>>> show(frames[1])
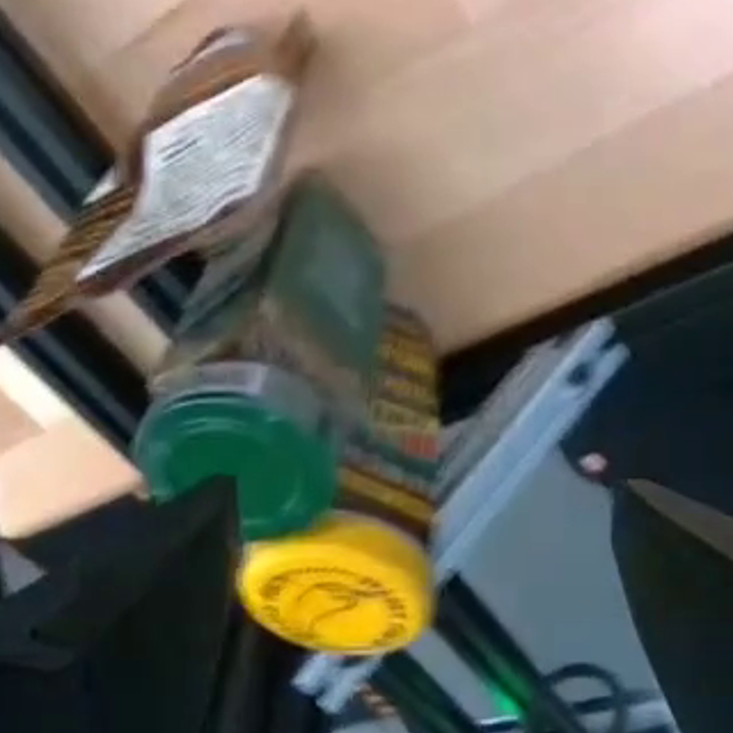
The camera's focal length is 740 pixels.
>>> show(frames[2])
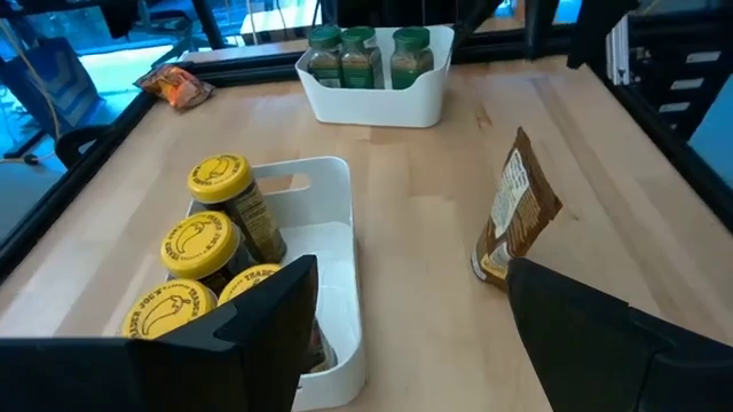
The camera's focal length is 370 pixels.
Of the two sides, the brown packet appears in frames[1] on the left.
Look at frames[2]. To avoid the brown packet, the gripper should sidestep left.
